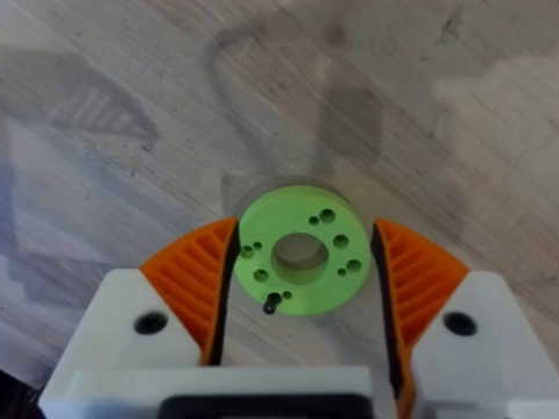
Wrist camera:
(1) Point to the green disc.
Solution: 299,249
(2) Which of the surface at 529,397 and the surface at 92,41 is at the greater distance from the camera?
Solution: surface at 92,41
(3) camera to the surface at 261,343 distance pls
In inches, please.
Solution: 12.9
